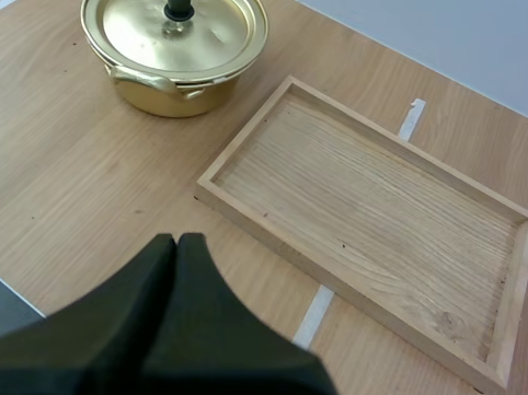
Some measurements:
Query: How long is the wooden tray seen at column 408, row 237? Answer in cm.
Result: Looks like 25.8 centimeters.
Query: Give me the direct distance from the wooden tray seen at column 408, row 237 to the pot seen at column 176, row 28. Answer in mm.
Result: I get 269 millimeters.
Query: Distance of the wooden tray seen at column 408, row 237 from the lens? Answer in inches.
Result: Approximately 14.1 inches.
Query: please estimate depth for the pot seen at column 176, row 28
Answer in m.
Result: Approximately 0.375 meters.
